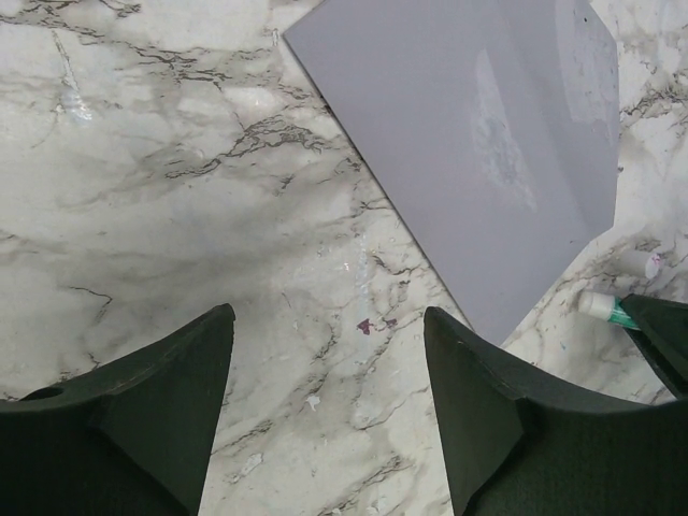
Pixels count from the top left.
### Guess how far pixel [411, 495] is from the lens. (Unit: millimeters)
about 270mm

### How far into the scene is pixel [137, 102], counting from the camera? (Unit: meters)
about 0.149m

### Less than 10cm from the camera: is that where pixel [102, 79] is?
no

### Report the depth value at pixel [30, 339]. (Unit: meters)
about 0.149m

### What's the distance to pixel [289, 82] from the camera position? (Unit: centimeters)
about 17.4cm

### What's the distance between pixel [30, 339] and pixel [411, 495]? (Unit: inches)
about 9.1in

